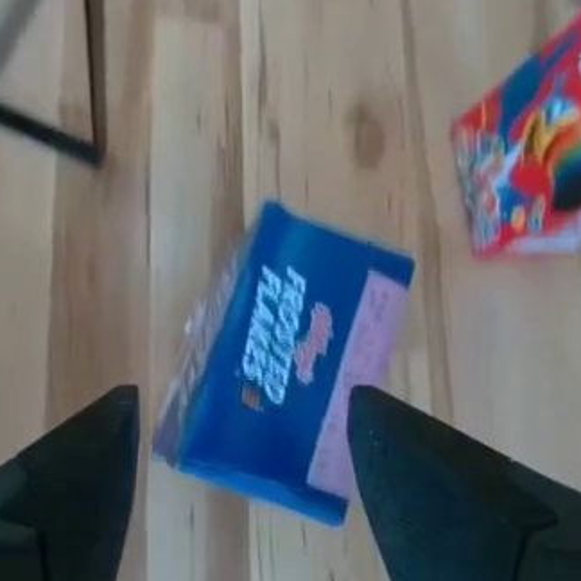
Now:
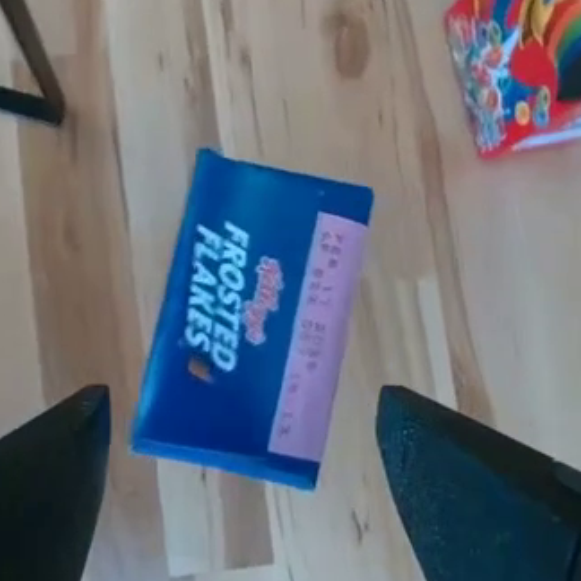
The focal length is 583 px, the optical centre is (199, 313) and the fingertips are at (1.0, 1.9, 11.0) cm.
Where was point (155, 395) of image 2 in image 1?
[206, 418]
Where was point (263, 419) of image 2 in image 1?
[305, 451]
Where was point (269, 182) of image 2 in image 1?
[327, 237]
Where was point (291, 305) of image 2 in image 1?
[337, 351]
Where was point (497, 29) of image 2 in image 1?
[501, 143]
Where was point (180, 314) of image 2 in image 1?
[237, 346]
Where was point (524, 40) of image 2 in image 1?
[525, 156]
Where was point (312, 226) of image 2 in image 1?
[363, 282]
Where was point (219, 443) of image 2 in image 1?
[262, 470]
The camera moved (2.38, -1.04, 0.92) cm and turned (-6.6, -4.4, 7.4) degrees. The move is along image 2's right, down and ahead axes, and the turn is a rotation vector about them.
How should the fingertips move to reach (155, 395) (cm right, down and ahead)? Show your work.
Same point in image 1: (206, 418)
Lens distortion: small
Corrected for the turn = (206, 418) rotated by (6.6, 4.4, -7.4) degrees = (259, 346)
Disparity in x = 259 - 155 = 104 px
Pixels from centre = 259 - 199 = 60 px
Depth = (focal length * move right - pixels from centre * move ahead) / disparity = (583 * 2.38 - 60 * 0.92) / 104 = (1387.54 - 55.2) / 104 = 1332.34 / 104 = 12.8 cm
Right of the camera = (x - centre x) * depth / focal length = (155 - 199) * 12.8 / 583 = -1.0 cm
Down from the camera = (y - centre y) * depth / focal length = (395 - 313) * 12.8 / 583 = 1.8 cm
Offset = (right, down, depth) - fingertips = (-1.0, 1.8, 12.8) - (1.0, 1.9, 11.0) = (-2.0, -0.1, 1.8) cm
If I closed now, would that point be between the fingertips? no
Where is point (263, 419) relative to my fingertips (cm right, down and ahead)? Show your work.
Same point in image 1: (305, 451)
Lens distortion: small
Corrected for the turn = (305, 451) rotated by (6.6, 4.4, -7.4) degrees = (362, 366)
Disparity in x = 362 - 263 = 99 px
Pixels from centre = 362 - 199 = 163 px
Depth = (focal length * move right - pixels from centre * move ahead) / disparity = (583 * 2.38 - 163 * 0.92) / 99 = (1387.54 - 149.96) / 99 = 1237.58 / 99 = 12.5 cm
Right of the camera = (x - centre x) * depth / focal length = (263 - 199) * 12.5 / 583 = 1.4 cm
Down from the camera = (y - centre y) * depth / focal length = (419 - 313) * 12.5 / 583 = 2.3 cm
Offset = (right, down, depth) - fingertips = (1.4, 2.3, 12.5) - (1.0, 1.9, 11.0) = (0.4, 0.4, 1.5) cm
If I closed now, would that point be between the fingertips? maybe
